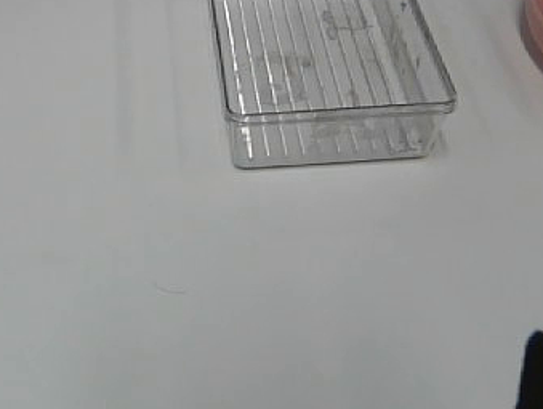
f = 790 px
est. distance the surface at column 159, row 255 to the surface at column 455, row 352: 162mm
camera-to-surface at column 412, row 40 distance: 521mm
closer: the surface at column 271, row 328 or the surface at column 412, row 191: The surface at column 271, row 328
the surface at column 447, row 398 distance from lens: 391mm
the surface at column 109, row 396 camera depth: 378mm
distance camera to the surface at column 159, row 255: 434mm
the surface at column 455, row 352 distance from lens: 408mm
